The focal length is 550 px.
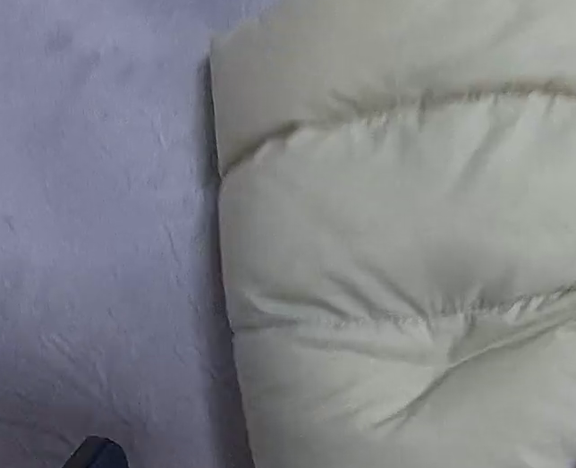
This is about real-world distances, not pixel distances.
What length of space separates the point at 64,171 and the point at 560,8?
13.7 centimetres

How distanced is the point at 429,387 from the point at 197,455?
0.242ft

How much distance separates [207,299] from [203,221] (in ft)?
0.075

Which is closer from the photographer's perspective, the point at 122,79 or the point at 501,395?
the point at 501,395

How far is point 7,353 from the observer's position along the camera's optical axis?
0.130m

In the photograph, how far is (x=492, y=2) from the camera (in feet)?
0.387

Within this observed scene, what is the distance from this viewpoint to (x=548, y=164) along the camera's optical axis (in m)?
0.109

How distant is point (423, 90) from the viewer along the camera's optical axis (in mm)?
118

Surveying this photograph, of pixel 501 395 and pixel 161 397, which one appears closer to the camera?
pixel 501 395

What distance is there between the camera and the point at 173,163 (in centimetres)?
16.2

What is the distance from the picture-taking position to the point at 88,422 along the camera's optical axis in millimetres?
137

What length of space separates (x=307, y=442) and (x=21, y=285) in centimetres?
8.5

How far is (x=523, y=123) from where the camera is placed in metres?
0.112

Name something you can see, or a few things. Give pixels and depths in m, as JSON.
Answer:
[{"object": "cream puffer jacket", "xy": [467, 298], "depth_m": 0.113}]

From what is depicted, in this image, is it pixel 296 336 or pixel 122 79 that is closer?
pixel 296 336

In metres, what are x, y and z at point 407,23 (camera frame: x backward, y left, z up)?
(-0.120, -0.026, 0.049)

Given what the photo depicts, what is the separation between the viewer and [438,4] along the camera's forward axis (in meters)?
0.120

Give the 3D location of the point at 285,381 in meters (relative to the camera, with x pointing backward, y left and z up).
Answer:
(-0.118, 0.001, -0.032)
